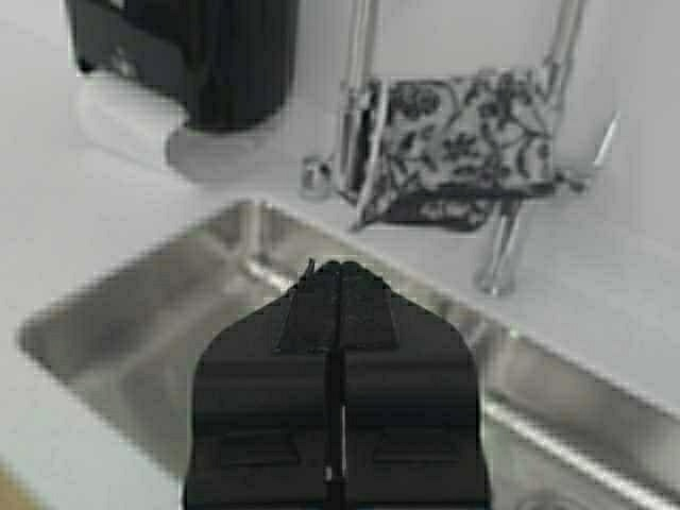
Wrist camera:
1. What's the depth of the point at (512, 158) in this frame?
I'd say 63.8 cm.
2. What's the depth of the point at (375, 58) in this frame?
I'd say 84.4 cm.
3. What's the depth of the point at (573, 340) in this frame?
I'd say 75.1 cm.
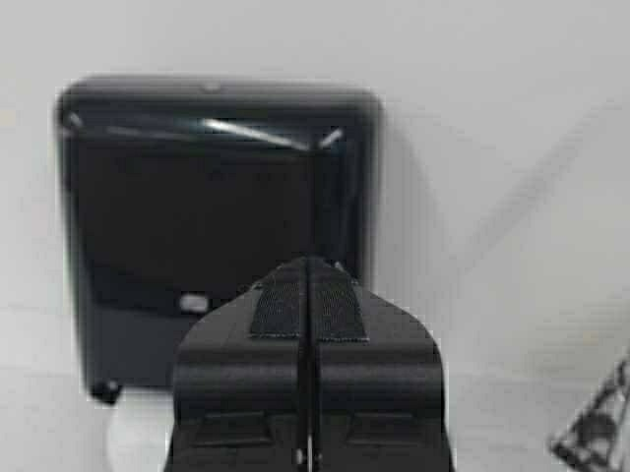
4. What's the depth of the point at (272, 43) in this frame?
I'd say 68.0 cm.
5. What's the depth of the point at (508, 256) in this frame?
I'd say 71.7 cm.
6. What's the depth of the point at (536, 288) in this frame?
I'd say 72.5 cm.
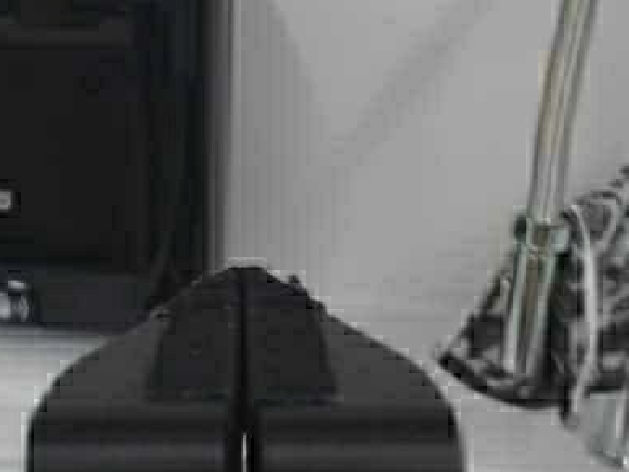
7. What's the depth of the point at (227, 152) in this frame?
I'd say 86.2 cm.
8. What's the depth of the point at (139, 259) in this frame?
I'd say 78.7 cm.
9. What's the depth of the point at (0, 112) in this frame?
I'd say 74.2 cm.
